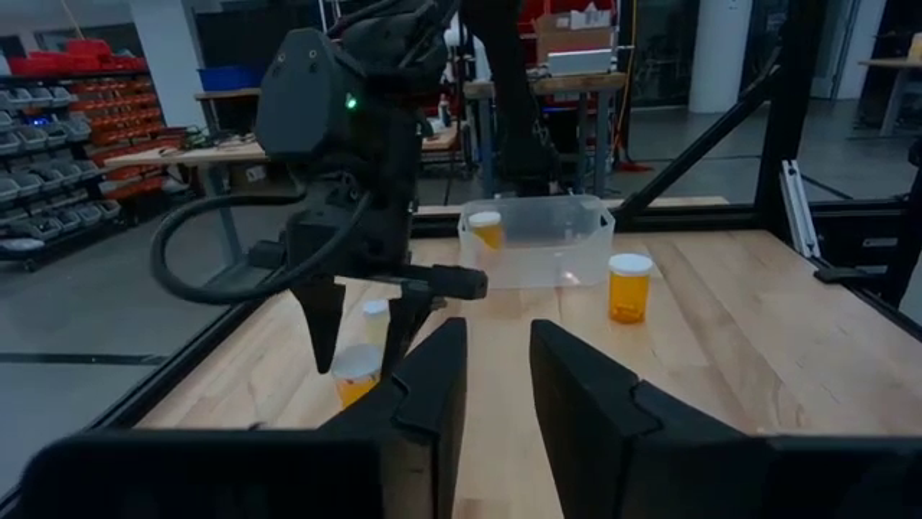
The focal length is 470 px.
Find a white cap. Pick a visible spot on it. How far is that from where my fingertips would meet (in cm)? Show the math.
Where the fingertips would meet: pixel (507, 345), depth ≈ 11.0 cm
White cap: pixel (631, 265), depth ≈ 49.5 cm
Ahead = object depth − fingertip depth = 49.5 − 11.0 = 38.5 cm
Right of the fingertips ≈ 16.8 cm
Down from the fingertips ≈ -1.7 cm
Distance = √(ahead² + right² + down²) = √(38.5² + 16.8² + (-1.7)²) = 42.0 cm
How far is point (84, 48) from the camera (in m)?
3.770
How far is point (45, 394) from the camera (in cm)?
186.1
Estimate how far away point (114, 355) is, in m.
2.099
